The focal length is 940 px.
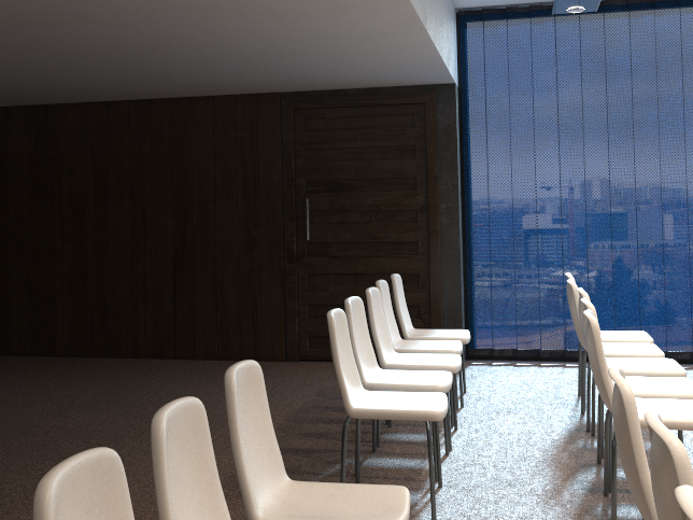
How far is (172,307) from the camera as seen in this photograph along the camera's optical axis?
8832mm

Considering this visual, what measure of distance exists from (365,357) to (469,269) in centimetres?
339

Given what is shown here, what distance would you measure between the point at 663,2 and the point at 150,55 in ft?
14.8

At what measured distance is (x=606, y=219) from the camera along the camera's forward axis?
8346 millimetres

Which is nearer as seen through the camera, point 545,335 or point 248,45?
point 248,45

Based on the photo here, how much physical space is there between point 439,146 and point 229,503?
178 inches

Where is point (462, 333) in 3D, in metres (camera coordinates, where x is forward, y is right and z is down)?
(7.00, 0.83, 0.52)

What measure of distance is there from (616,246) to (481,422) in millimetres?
2789

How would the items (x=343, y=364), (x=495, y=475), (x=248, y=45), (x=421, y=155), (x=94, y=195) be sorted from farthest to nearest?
(x=94, y=195)
(x=421, y=155)
(x=248, y=45)
(x=495, y=475)
(x=343, y=364)

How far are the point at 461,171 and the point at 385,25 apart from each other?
329 centimetres

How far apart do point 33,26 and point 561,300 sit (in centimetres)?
518

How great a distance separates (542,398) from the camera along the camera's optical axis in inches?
274

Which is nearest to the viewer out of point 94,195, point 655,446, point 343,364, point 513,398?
point 655,446

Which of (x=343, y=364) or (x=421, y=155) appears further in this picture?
(x=421, y=155)

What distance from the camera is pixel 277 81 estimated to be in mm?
7793

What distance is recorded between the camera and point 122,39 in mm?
5653

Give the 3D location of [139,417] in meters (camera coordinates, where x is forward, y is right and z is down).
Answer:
(6.43, -1.41, 1.06)

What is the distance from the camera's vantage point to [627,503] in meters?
4.60

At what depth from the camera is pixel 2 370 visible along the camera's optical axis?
831 centimetres

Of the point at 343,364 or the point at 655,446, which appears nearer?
the point at 655,446

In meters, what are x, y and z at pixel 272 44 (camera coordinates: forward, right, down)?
(6.02, -0.48, -1.40)

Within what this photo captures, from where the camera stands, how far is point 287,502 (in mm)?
3101

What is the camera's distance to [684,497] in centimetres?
167
